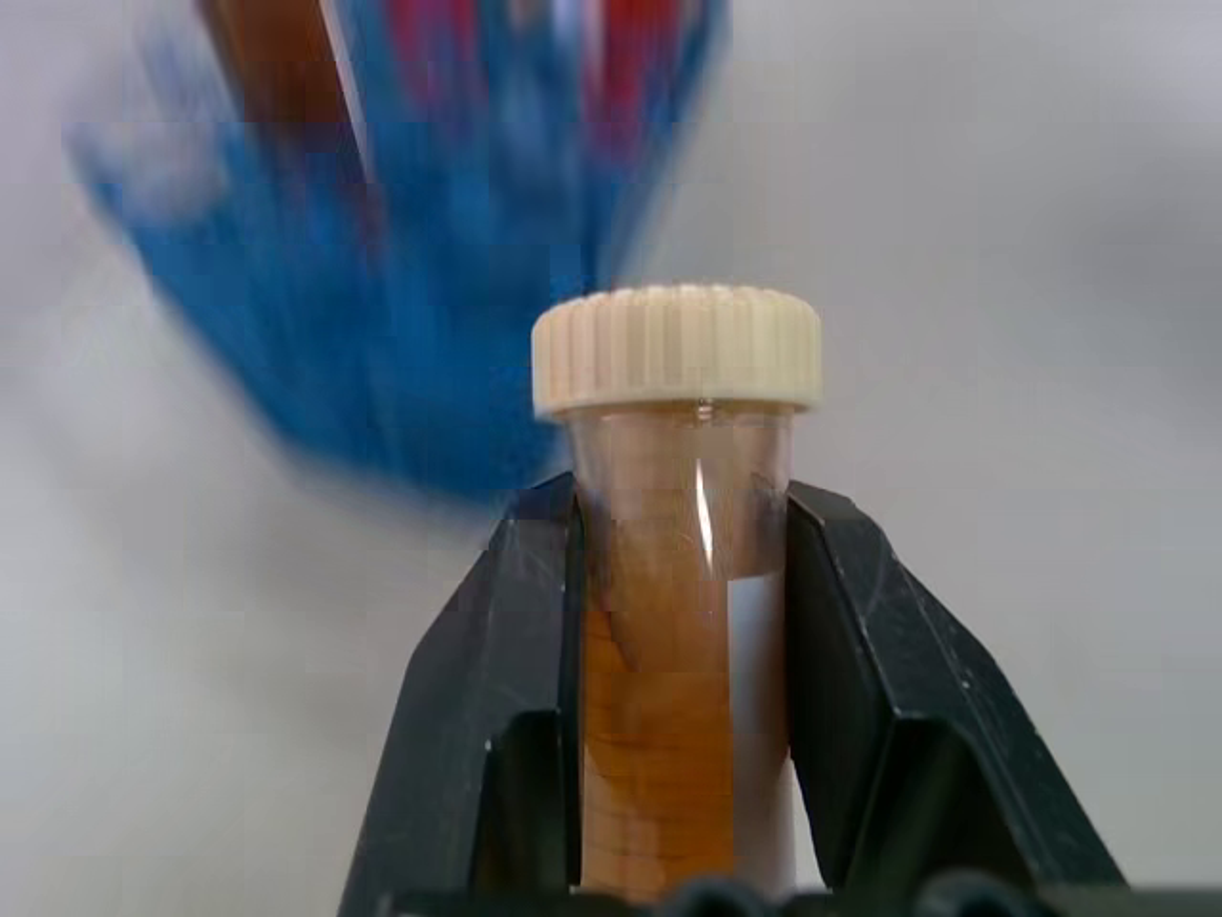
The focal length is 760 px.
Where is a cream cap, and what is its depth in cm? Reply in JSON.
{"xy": [655, 342], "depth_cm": 7.7}
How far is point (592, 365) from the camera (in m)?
0.080
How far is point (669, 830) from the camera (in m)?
0.080
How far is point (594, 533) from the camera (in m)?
0.084
